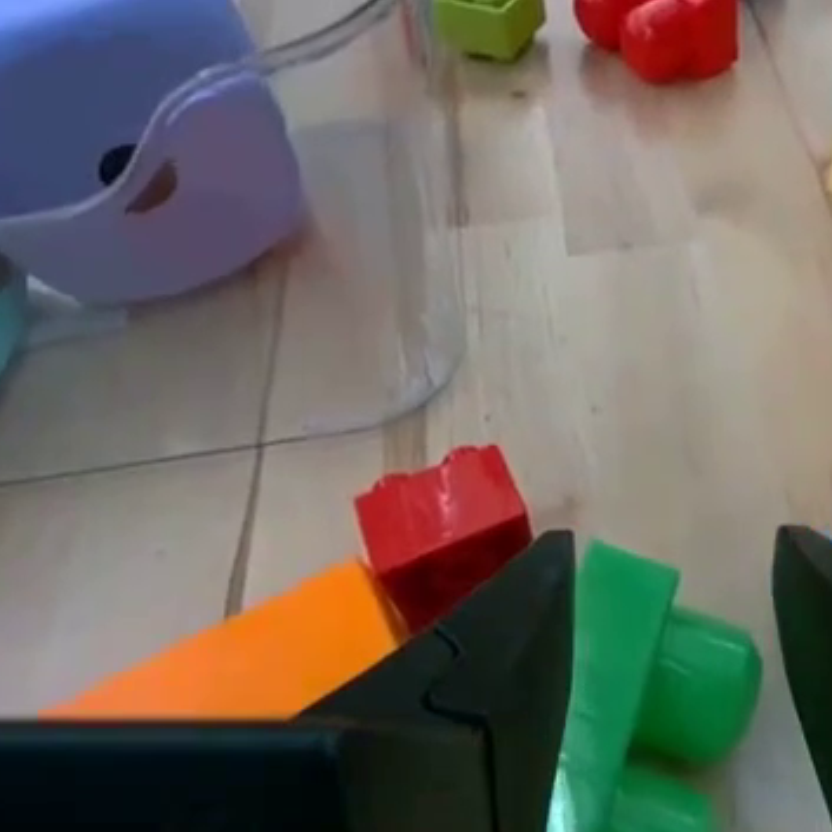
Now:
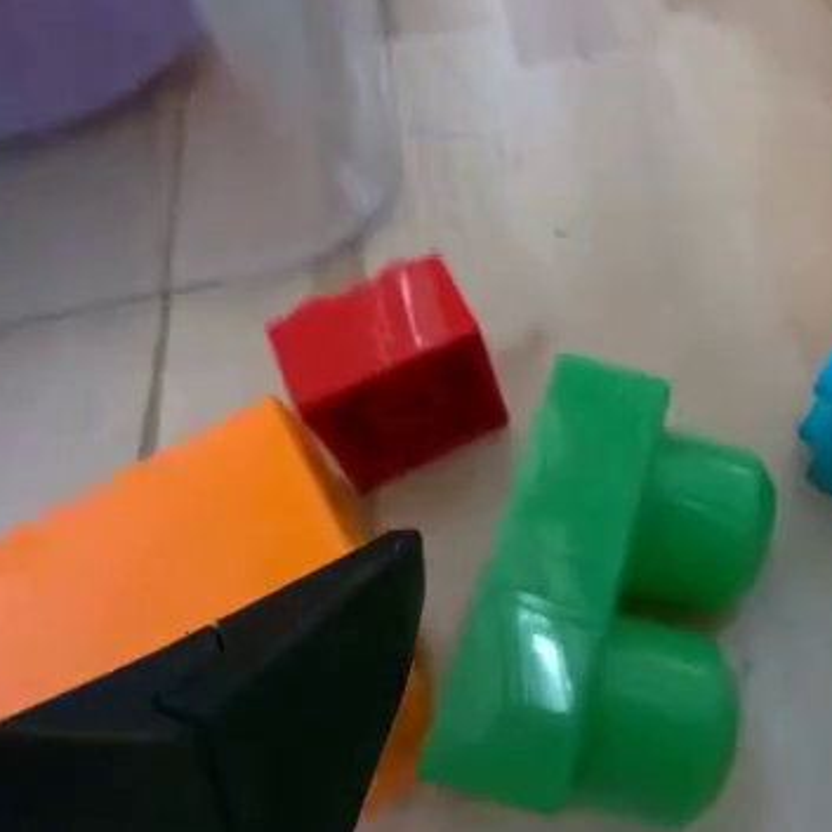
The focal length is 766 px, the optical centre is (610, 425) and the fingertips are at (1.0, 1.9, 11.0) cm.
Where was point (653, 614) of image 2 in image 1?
[660, 769]
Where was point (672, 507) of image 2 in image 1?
[677, 677]
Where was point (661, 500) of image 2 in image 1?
[667, 670]
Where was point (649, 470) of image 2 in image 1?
[658, 644]
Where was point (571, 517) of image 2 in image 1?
[593, 682]
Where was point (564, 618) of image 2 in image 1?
[576, 770]
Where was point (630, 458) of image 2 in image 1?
[644, 634]
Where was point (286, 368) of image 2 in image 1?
[367, 537]
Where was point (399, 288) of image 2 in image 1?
[463, 473]
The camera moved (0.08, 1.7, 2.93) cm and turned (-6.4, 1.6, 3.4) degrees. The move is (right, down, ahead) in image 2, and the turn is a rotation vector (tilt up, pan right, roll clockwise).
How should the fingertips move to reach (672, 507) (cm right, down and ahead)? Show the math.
In image 1: (677, 677)
Lens distortion: small
Corrected for the turn = (677, 677) rotated by (6.4, -1.6, -3.4) degrees = (666, 581)
Shift in y = 581 - 507 = 74 px
Pixels from centre = 581 - 425 = 156 px
Depth = (focal length × move down - pixels from centre × move ahead) / shift = (766 × 1.7 - 156 × 2.93) / 74 = (1302.2 - 457.08) / 74 = 845.12 / 74 = 11.4 cm
Right of the camera = (x - centre x) × depth / focal length = (672 - 610) × 11.4 / 766 = 0.9 cm
Down from the camera = (y - centre y) × depth / focal length = (507 - 425) × 11.4 / 766 = 1.2 cm
Offset = (right, down, depth) - fingertips = (0.9, 1.2, 11.4) - (1.0, 1.9, 11.0) = (-0.1, -0.7, 0.4) cm
If I closed now, would that point be between the fingertips? maybe
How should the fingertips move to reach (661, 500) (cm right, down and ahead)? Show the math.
In image 1: (667, 670)
Lens distortion: small
Corrected for the turn = (667, 670) rotated by (6.4, -1.6, -3.4) degrees = (656, 575)
Shift in y = 575 - 500 = 75 px
Pixels from centre = 575 - 425 = 150 px
Depth = (focal length × move down - pixels from centre × move ahead) / shift = (766 × 1.7 - 150 × 2.93) / 75 = (1302.2 - 439.5) / 75 = 862.7 / 75 = 11.5 cm
Right of the camera = (x - centre x) × depth / focal length = (661 - 610) × 11.5 / 766 = 0.8 cm
Down from the camera = (y - centre y) × depth / focal length = (500 - 425) × 11.5 / 766 = 1.1 cm
Offset = (right, down, depth) - fingertips = (0.8, 1.1, 11.5) - (1.0, 1.9, 11.0) = (-0.2, -0.8, 0.5) cm
If I closed now, would that point be between the fingertips? maybe
